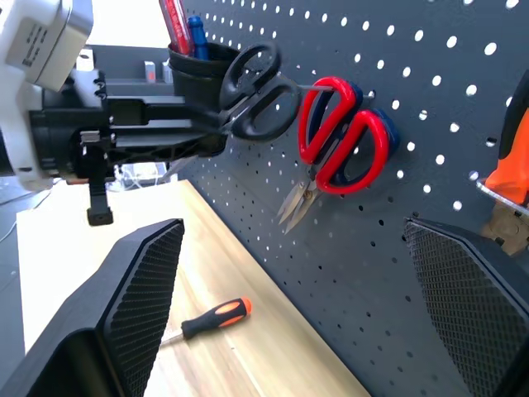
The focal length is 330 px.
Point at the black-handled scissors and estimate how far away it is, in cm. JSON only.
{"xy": [243, 101], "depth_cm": 20.6}
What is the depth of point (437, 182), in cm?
22.2
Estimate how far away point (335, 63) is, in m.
0.272
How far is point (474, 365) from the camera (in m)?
0.072
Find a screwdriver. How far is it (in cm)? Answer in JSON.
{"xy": [228, 313], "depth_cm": 38.1}
